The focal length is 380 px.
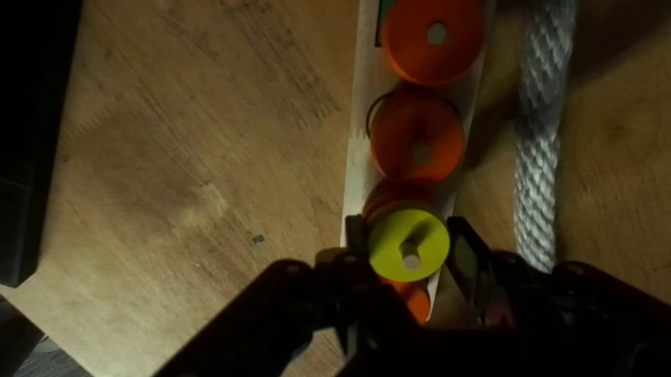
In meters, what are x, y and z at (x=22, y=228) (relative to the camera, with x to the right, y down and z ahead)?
(-0.153, 0.019, 0.187)

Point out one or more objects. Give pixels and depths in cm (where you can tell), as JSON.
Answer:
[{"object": "rope", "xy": [539, 152]}, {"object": "table", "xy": [173, 152], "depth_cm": 18.6}, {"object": "yellow ring", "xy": [386, 242]}]

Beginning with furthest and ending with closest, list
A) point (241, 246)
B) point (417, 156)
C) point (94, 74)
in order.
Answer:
point (241, 246) > point (94, 74) > point (417, 156)

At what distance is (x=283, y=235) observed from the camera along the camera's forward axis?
204 millimetres

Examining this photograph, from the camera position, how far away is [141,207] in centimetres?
19.8

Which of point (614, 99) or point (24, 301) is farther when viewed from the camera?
point (24, 301)

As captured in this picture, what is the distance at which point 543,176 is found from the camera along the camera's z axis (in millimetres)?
176

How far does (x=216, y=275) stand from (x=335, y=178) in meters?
0.088

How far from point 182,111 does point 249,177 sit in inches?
1.69

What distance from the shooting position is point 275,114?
0.179 m

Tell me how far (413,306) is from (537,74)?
113mm

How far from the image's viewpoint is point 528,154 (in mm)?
174

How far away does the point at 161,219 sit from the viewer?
0.200 metres

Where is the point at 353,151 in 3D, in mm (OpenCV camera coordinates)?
(7, -18, 180)

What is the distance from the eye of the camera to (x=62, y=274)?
0.213m

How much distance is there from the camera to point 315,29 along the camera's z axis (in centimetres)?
16.4

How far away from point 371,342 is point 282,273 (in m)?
0.040

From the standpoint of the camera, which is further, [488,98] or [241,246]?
[241,246]
